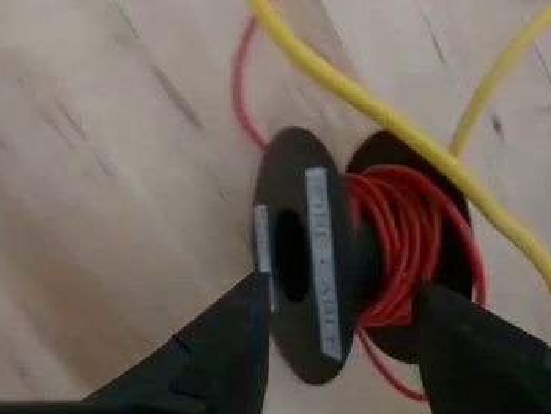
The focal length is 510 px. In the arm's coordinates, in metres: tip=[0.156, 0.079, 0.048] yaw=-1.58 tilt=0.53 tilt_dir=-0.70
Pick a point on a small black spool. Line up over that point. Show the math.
Small black spool: at (323, 276)
Spot straight below the gripper: (322, 290)
Offset right in the picture: about 0.001 m
Offset up in the picture: about 0.003 m
Picture right, in the arm's axes = (cos(yaw), sin(yaw)) = (cos(-1.58), sin(-1.58)) = (-0.009, -1.000)
Picture up, in the arm's axes = (-sin(yaw), cos(yaw)) = (1.000, -0.009)
Move = offset right * picture right + offset up * picture up = 0.001 * (-0.009, -1.000) + 0.003 * (1.000, -0.009) = (0.003, -0.001) m
Target = tip + move = (0.156, 0.079) + (0.003, -0.001) = (0.159, 0.078) m
Length of the move = sqrt(0.003^2 + (-0.001)^2) = 0.003 m
Already lined up (within 0.02 m)? 0.003 < 0.02, so yes
